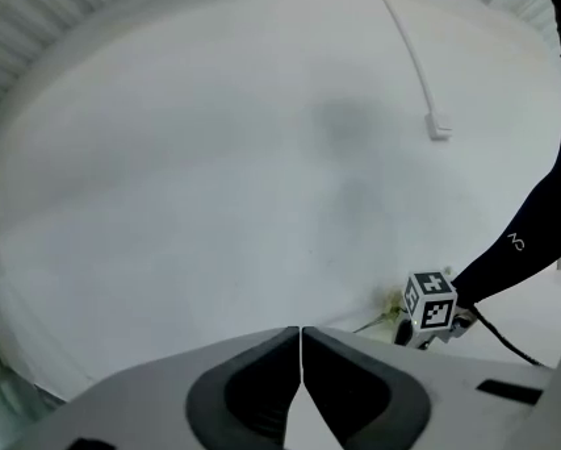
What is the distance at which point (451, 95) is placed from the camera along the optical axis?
539mm

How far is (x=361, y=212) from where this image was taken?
1.875 ft

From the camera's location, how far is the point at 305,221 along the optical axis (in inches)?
22.93

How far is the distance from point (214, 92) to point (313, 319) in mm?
811

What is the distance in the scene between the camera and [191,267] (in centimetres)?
61.0

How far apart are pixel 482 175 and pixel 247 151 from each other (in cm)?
88.6

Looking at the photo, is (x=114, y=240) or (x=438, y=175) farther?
(x=114, y=240)

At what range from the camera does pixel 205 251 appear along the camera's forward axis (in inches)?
23.80

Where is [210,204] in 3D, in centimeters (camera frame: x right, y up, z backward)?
(-21.5, 6.3, -60.0)

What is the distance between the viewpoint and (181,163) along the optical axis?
60.2cm

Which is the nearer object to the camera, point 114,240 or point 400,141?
point 400,141

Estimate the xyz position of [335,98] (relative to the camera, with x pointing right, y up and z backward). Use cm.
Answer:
(17.2, 41.6, -56.9)

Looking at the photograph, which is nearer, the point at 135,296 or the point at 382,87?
the point at 382,87

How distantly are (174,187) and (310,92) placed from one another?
535 mm

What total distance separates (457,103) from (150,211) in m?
1.216

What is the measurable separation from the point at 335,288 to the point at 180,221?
53.2 cm

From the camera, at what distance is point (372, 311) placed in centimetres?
57.1

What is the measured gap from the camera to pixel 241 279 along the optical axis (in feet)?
1.967

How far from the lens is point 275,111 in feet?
1.905

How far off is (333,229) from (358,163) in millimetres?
219

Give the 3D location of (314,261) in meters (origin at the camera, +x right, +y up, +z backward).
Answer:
(0.102, -0.109, -0.583)
